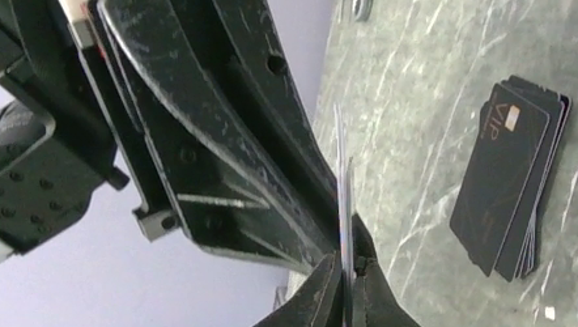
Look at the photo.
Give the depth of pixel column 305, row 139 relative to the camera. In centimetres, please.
19.9 cm.
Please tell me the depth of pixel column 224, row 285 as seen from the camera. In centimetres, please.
79.8 cm.
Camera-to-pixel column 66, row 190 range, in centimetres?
31.2 cm.
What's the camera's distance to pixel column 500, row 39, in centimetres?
29.6 cm.
